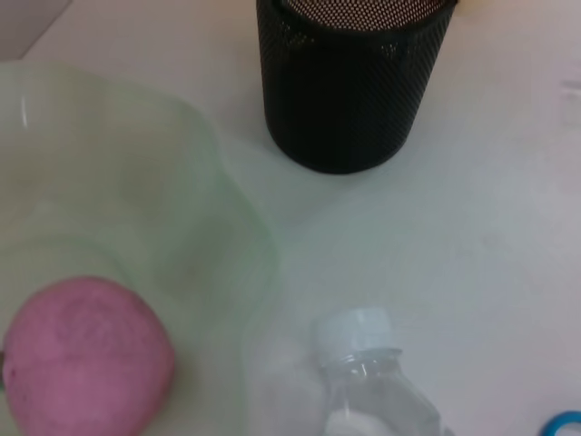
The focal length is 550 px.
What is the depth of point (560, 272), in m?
0.261
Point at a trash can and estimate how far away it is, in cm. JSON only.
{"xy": [348, 64], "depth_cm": 20.6}
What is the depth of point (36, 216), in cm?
27.4
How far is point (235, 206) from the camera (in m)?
0.225
